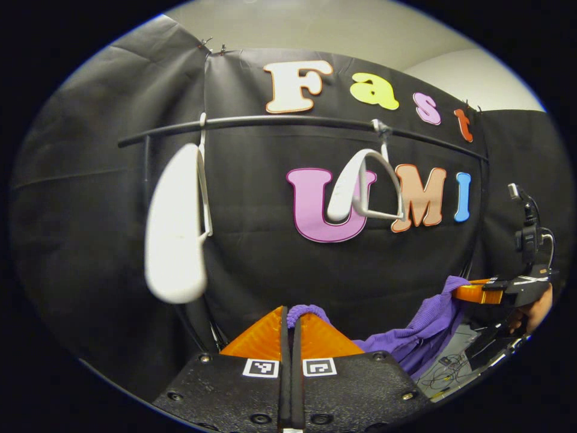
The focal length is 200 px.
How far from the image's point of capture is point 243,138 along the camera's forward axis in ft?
1.854

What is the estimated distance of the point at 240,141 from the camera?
565 mm

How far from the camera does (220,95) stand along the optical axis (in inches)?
21.11

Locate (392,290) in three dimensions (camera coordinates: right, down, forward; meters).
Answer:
(0.441, 0.352, 0.672)

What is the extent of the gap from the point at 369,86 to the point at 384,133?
1.872 ft

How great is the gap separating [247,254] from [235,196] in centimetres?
21.6

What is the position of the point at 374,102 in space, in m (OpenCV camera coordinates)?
(0.334, -0.510, 0.576)

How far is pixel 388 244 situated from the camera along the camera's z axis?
2.169ft

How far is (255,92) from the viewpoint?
0.552 m

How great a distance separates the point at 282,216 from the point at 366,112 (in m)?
0.542

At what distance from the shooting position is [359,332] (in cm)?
69.0

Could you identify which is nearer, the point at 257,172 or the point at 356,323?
the point at 257,172

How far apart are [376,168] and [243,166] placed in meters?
0.452

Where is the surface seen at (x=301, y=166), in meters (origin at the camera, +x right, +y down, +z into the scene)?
(0.041, -0.179, 0.592)

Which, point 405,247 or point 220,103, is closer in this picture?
point 220,103

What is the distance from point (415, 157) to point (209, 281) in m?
0.945

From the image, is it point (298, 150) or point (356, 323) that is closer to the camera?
point (298, 150)

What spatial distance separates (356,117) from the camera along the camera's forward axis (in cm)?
58.1

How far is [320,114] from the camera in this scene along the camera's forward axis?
1.881 feet

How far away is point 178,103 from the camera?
0.399 meters

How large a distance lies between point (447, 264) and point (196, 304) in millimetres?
1132
